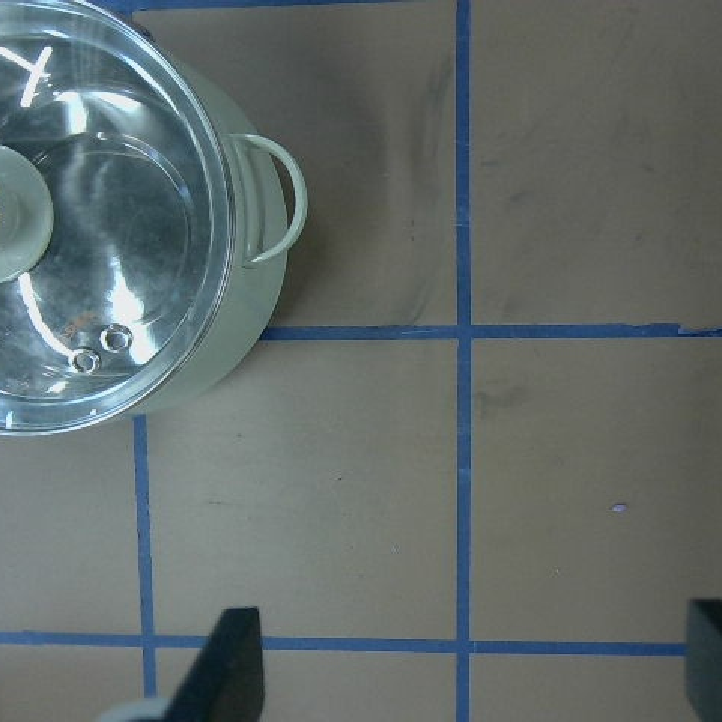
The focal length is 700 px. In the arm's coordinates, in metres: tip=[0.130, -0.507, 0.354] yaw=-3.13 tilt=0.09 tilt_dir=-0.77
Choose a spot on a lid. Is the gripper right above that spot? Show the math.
Lid: at (84, 211)
Going straight down, the gripper lands at: (464, 424)
Offset right in the image ≈ -0.221 m
Offset up in the image ≈ 0.143 m
Image right, in the arm's axes = (cos(yaw), sin(yaw)) = (cos(-3.13), sin(-3.13)) = (-1.000, -0.012)
Image up, in the arm's axes = (-sin(yaw), cos(yaw)) = (0.012, -1.000)
Move = offset right · image right + offset up · image up = -0.221 · (-1.000, -0.012) + 0.143 · (0.012, -1.000) = (0.223, -0.140) m
Goal = tip + move = (0.130, -0.507) + (0.223, -0.140) = (0.353, -0.647) m
Distance to move = √(0.223² + (-0.140)²) = 0.263 m
Lined up (within 0.02 m)? 0.263 ≥ 0.02, so no
